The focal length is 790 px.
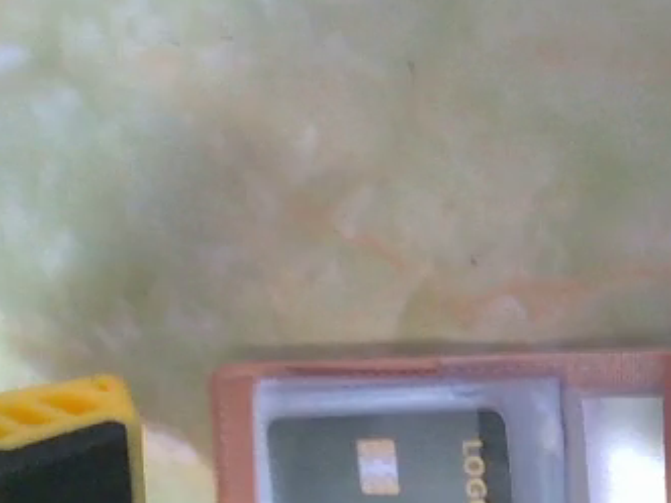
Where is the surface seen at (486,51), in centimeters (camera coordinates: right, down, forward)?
(3.0, -4.0, 16.0)

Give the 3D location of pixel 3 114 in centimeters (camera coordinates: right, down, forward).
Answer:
(-9.4, -3.9, 23.4)

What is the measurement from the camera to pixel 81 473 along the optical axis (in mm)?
128

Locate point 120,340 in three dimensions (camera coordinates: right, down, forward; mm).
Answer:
(-56, 23, 207)

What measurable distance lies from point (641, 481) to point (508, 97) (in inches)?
3.07

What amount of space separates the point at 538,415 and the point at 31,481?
0.287 feet

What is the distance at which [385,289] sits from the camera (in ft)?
0.553

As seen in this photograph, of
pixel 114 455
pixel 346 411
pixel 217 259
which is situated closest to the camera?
pixel 114 455

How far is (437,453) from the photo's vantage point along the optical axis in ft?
0.497

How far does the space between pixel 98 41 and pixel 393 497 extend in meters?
0.141

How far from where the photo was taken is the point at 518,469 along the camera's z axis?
0.470 ft

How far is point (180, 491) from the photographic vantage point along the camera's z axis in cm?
19.4

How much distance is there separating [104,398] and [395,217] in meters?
0.070

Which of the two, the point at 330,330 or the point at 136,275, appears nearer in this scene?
the point at 330,330

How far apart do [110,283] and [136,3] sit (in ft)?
0.236

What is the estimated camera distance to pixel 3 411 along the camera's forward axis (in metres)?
0.136

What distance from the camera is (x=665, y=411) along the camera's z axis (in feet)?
0.452

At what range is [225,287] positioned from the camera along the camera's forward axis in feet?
0.624

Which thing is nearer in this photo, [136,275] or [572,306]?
[572,306]

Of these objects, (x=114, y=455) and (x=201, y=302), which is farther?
(x=201, y=302)

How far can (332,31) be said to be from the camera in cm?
17.9

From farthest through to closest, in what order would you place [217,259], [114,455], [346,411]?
[217,259]
[346,411]
[114,455]

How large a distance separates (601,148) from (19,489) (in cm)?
11.5
